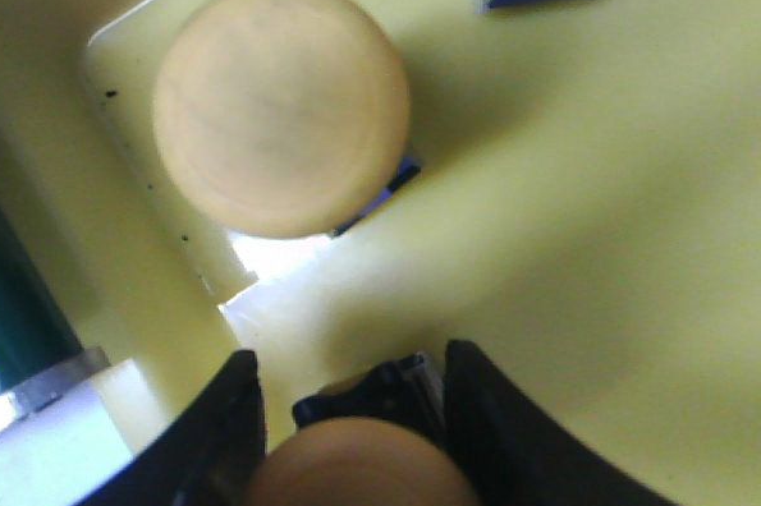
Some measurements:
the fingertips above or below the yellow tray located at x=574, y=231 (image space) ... below
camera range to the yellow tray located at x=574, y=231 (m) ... 0.16
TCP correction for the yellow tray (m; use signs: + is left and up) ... [-0.06, 0.01]
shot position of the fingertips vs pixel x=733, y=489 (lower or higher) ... higher
